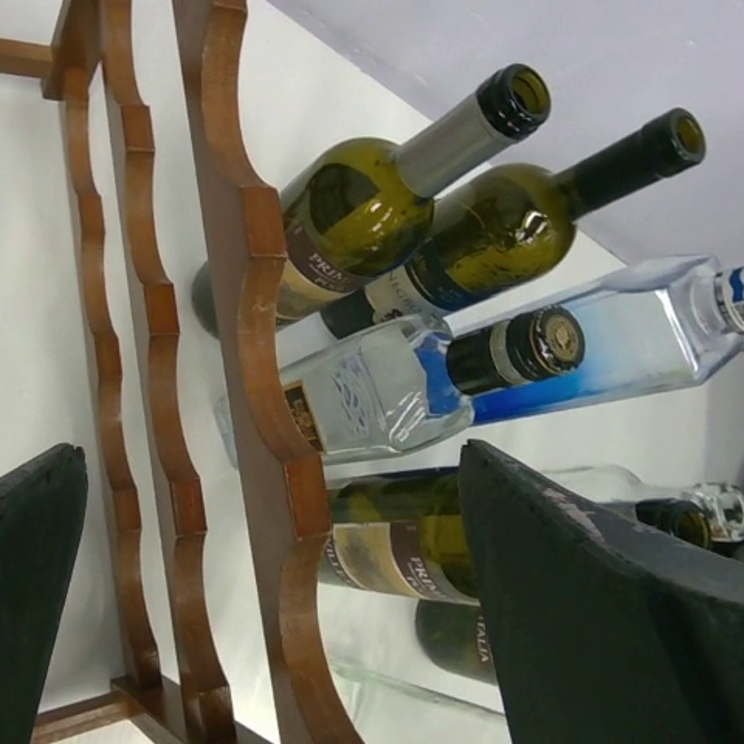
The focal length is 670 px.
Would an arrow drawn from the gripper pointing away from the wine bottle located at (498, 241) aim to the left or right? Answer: Left
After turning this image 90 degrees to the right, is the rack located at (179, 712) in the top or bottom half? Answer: Top
